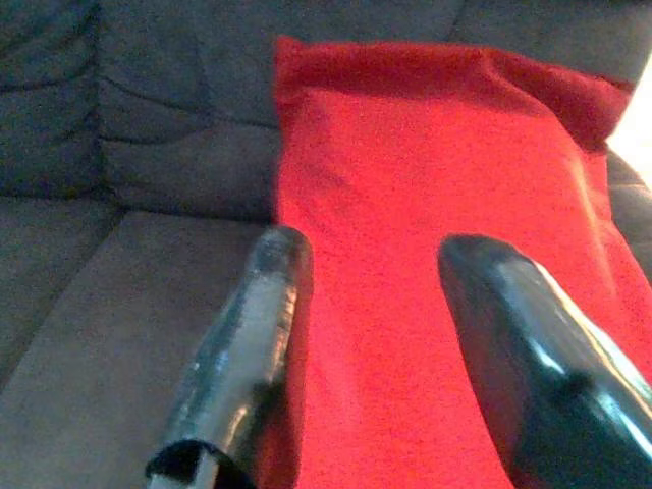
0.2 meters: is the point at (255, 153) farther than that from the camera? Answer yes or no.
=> yes
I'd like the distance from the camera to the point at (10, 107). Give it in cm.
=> Depth: 45 centimeters.
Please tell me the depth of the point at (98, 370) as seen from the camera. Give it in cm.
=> I'd say 33 centimeters.
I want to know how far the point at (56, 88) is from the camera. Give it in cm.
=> I'd say 45 centimeters.
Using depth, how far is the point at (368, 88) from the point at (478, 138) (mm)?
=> roughly 119 millimeters
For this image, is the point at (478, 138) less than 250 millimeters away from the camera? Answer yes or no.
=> no
